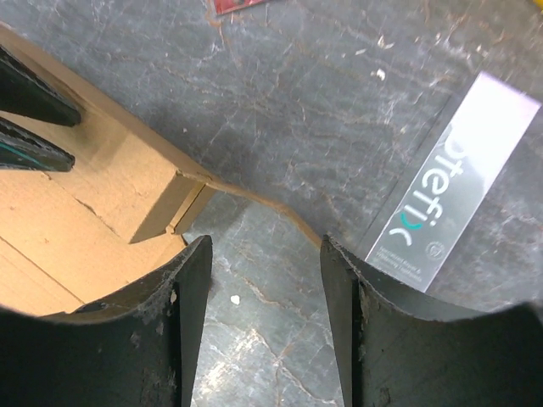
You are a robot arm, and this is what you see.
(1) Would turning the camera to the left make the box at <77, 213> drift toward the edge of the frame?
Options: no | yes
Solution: no
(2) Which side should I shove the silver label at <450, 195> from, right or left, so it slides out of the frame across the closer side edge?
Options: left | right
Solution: left
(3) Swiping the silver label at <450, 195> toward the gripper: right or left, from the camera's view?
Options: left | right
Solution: left
